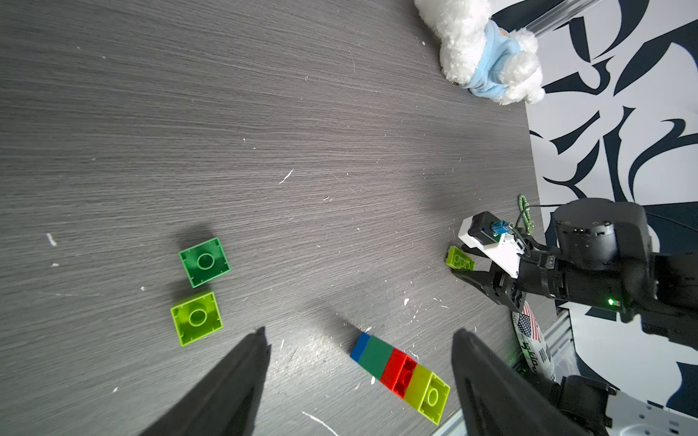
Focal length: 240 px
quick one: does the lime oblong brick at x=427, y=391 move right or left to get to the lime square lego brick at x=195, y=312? left
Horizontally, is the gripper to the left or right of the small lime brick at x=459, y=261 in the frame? left
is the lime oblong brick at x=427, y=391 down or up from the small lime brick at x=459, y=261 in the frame down
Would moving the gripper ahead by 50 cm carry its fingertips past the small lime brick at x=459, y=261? yep
